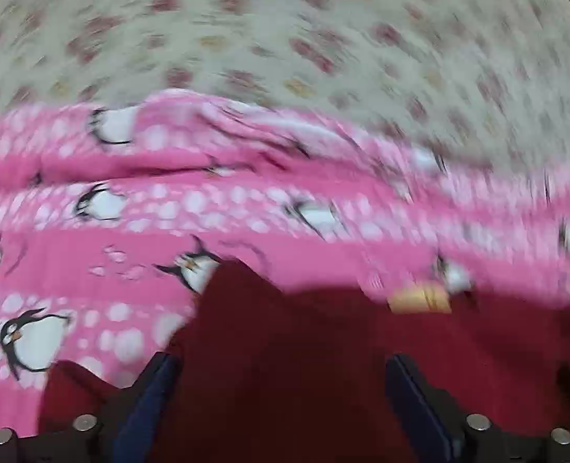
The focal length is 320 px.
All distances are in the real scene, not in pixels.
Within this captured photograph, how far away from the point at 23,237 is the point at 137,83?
18.1 centimetres

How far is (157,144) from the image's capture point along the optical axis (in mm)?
264

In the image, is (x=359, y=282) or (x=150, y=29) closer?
(x=359, y=282)

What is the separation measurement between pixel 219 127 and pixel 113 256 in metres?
0.147

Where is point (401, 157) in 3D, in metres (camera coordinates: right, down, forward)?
(0.119, -0.079, 0.310)

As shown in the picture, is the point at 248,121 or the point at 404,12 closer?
the point at 248,121

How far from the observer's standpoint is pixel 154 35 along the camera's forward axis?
0.904 feet

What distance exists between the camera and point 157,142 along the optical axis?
0.263 meters

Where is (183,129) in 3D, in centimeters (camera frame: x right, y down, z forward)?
(-9.0, -9.4, 26.8)

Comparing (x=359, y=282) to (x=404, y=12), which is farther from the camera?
(x=404, y=12)

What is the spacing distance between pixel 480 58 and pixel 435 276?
0.354 m

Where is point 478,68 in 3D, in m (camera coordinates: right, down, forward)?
(0.268, -0.239, 0.348)

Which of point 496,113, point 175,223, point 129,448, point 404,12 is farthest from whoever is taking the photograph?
point 496,113

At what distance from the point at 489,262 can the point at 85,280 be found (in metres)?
0.331

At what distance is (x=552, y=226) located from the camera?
31.9cm

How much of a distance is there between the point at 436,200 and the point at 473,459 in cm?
31.7

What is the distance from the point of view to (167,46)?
28.0 centimetres

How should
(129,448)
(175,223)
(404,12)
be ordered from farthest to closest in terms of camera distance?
(404,12), (175,223), (129,448)

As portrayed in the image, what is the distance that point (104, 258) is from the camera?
0.199m

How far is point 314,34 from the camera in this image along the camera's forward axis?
309 mm

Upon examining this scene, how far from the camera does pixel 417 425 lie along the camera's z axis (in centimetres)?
7.4

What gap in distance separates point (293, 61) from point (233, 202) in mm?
167

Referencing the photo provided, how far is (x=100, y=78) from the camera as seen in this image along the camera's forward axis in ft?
0.878
